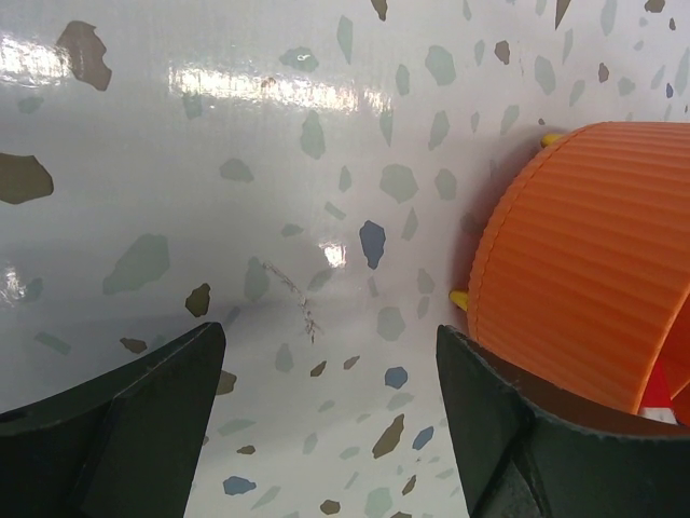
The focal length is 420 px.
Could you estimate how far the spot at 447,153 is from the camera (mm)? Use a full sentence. Looking through the camera, the spot at 447,153 is about 186 millimetres away.
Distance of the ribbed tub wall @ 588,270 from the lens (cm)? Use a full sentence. In camera coordinates, the ribbed tub wall @ 588,270 has a depth of 13.9 centimetres.
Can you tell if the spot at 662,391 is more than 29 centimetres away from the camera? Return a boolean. false
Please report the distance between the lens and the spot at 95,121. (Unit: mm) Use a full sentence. The distance between the lens and the spot at 95,121 is 118 millimetres.
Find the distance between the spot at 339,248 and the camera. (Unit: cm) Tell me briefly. The spot at 339,248 is at a depth of 17.1 centimetres.
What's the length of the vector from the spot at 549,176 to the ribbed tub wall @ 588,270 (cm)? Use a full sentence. The vector from the spot at 549,176 to the ribbed tub wall @ 588,270 has a length of 4.4 centimetres.
